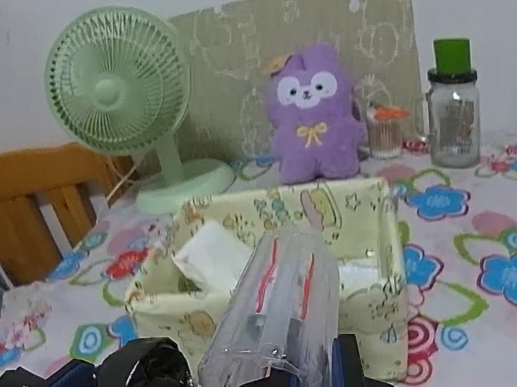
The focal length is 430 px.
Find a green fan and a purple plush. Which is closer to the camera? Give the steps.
Green fan: pixel (118, 70), depth ≈ 47.1 cm
Purple plush: pixel (318, 135), depth ≈ 60.0 cm
Compare the depths: 47.1 < 60.0
Closer: green fan
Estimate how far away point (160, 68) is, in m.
0.486
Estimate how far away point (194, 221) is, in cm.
39.9
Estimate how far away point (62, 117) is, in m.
0.518
